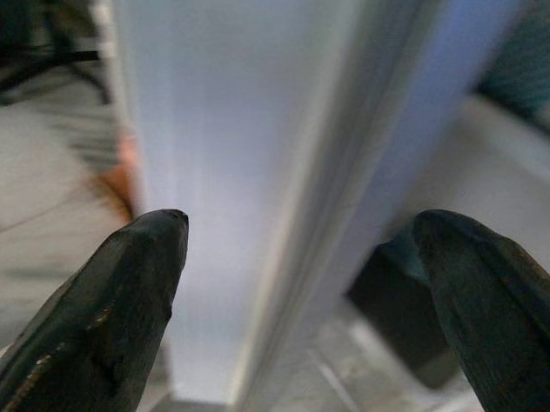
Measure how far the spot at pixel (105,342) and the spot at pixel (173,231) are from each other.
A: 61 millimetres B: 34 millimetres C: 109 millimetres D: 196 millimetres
B: 34 millimetres

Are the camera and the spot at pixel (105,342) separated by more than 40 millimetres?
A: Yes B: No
A: Yes

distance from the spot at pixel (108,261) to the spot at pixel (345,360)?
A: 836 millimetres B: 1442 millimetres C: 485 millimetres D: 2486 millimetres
A: 836 millimetres

